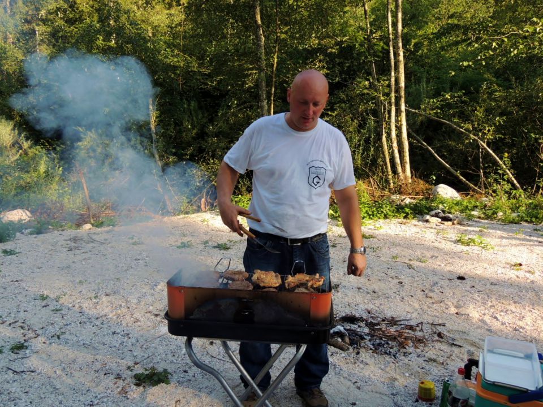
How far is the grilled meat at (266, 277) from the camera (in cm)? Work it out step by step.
Endpoints: (251, 278), (281, 281)
True size ≈ 15.2 cm
Size in pixels = √((281 − 251)² + (281 − 278)²) = 30 px
Focal length ≈ 400 px
Depth = focal length × true size / size in pixels = 400 × 15.2 / 30 = 202.7 cm
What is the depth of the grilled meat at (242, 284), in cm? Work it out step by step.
Endpoints: (228, 285), (252, 285)
True size ≈ 11.5 cm
Size in pixels = 252 − 228 = 24 px
Depth = focal length × true size / size in pixels = 400 × 11.5 / 24 = 191.7 cm
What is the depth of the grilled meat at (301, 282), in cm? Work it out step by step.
Endpoints: (284, 281), (324, 282)
True size ≈ 20.0 cm
Size in pixels = √((324 − 284)² + (282 − 281)²) = 40 px
Depth = focal length × true size / size in pixels = 400 × 20.0 / 40 = 200.0 cm
